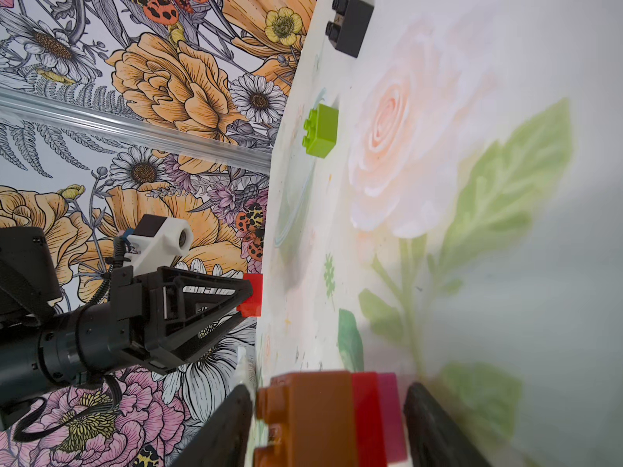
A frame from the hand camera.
Looking through the camera, the surface at 125,22 is about 17.8 inches away.
The distance from the camera to the surface at 351,306 comes out to 6.6 inches.
The surface at 580,43 has a depth from the camera of 2.5 inches.
The vector from the surface at 258,127 to the surface at 43,383 has a length of 22.3 inches.
The estimated depth of the surface at 462,43 from the camera is 4.1 inches.
A string stretched from the surface at 462,43 to the surface at 351,306 would measure 5.4 inches.
Relative to the camera, the surface at 258,127 sits at a depth of 25.6 inches.
